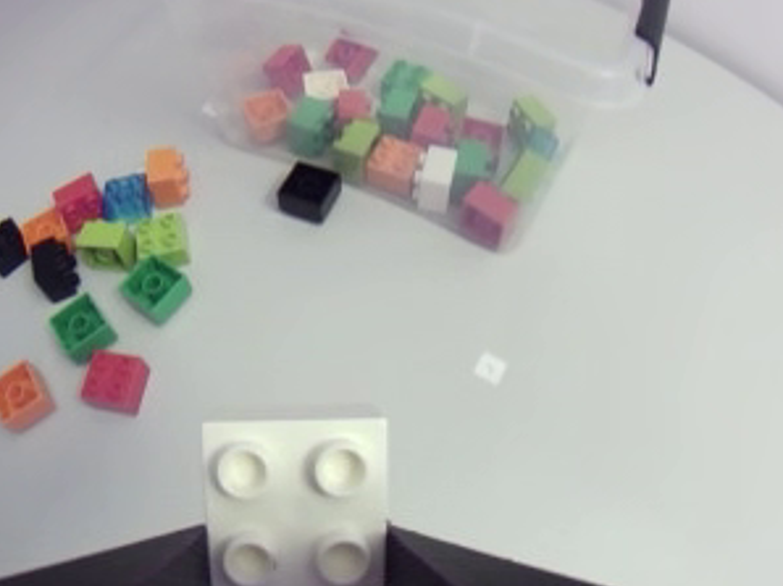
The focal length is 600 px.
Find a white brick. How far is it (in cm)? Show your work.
Pixel: (303, 479)
Endpoints: (205, 507), (386, 502)
Span in the image = sqrt((386 - 205)^2 + (507 - 502)^2) = 181 px
Actual span ≈ 3.0 cm
Distance = focal length * actual span / span in the image = 600 * 3.0 / 181 = 9.9 cm
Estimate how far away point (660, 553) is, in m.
0.289
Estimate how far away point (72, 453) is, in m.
0.341
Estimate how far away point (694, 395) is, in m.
0.321
